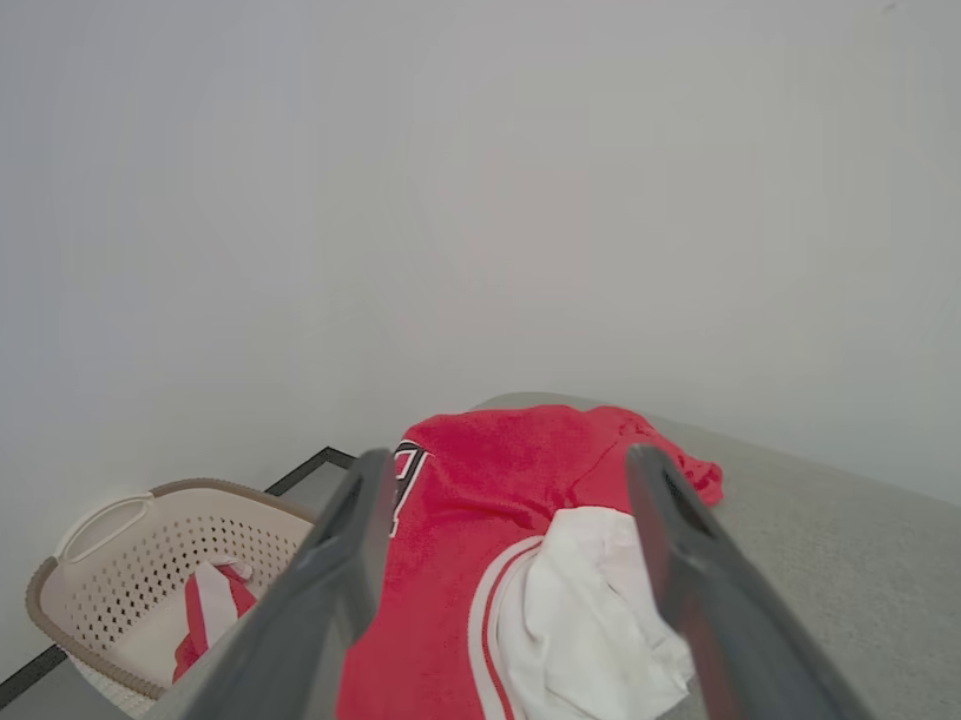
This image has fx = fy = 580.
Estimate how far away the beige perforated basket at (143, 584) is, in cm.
59.9
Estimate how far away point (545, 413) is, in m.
0.37
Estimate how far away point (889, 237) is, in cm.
51.0
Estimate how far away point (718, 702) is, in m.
0.07
